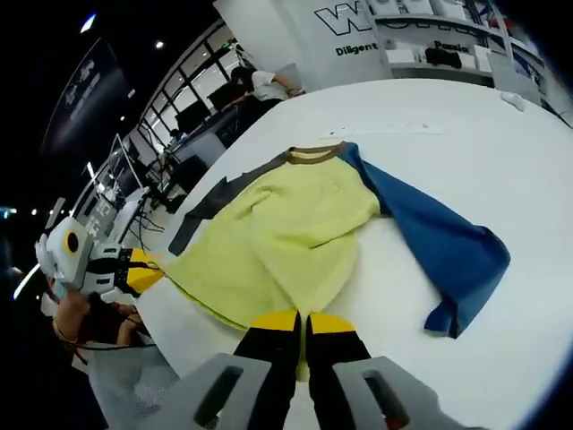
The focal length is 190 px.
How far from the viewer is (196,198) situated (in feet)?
1.740

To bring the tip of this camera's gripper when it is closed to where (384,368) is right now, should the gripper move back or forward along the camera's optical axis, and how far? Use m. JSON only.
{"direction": "back", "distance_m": 0.082}

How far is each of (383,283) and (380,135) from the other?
0.313 m

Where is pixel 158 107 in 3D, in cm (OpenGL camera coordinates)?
(-367.1, 309.6, -326.9)

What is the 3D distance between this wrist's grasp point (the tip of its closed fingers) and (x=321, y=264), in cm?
4.2

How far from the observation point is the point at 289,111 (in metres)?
0.715

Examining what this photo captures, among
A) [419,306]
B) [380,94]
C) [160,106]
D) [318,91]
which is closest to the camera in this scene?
[419,306]

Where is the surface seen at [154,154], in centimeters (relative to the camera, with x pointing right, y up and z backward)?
(-424.0, 207.9, -414.0)

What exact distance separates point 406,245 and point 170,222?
0.637 meters

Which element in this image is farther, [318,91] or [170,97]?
[170,97]

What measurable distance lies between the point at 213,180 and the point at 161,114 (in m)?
5.252

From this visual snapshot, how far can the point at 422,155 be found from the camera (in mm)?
263

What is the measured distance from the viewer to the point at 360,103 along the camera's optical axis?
0.501 meters

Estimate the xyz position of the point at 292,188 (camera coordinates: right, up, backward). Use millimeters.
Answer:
(-8, 61, -319)

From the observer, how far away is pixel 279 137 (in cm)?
54.2

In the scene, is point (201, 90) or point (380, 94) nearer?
point (380, 94)

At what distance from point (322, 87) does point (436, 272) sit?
263.9 cm

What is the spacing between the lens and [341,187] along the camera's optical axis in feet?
0.889

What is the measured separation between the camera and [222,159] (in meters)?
0.647

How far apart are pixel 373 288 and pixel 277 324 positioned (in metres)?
0.135

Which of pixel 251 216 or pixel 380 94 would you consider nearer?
pixel 251 216

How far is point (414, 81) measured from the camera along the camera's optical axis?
51.3cm

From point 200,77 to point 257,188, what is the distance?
405.7cm

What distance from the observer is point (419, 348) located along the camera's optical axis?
121mm

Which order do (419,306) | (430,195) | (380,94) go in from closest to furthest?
(419,306) → (430,195) → (380,94)

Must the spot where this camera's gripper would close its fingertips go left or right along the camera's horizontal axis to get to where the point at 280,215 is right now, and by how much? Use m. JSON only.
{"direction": "left", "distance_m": 0.034}

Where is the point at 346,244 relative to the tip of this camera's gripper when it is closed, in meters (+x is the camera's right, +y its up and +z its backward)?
(0.041, 0.035, -0.064)
